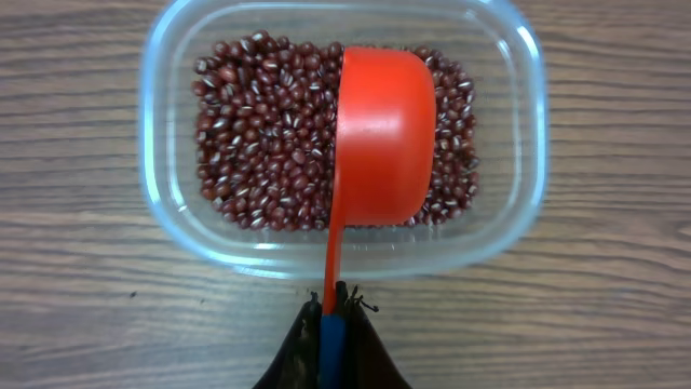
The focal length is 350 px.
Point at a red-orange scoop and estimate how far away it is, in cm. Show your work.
Position in the image: (387, 104)
Edge pixels: (335, 180), (427, 187)
Apparent span = sqrt((427 - 335)^2 + (187 - 180)^2) = 92 px
Real span: about 2.8 cm
Distance from the camera = focal length * real span / apparent span = 350 * 2.8 / 92 = 10.7 cm
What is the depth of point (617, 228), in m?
0.219
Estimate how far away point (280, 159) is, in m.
0.165
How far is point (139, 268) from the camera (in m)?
0.196
